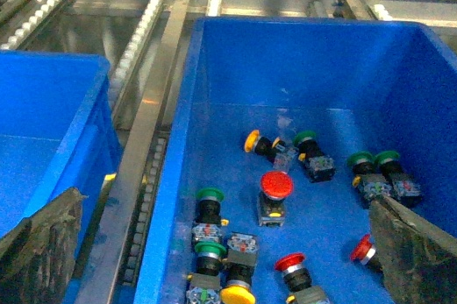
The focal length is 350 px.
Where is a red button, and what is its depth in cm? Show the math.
Pixel: (275, 184)
Opposite edges: (260, 185), (293, 185)
Span in pixels = 293 - 260 = 33 px
Real span ≈ 4.1 cm
Depth = focal length * real span / span in pixels = 350 * 4.1 / 33 = 43.5 cm
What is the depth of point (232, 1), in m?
0.980
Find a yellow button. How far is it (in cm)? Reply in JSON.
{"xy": [238, 293], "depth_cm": 36.3}
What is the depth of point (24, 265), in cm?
7.3
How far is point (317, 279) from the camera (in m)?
0.400
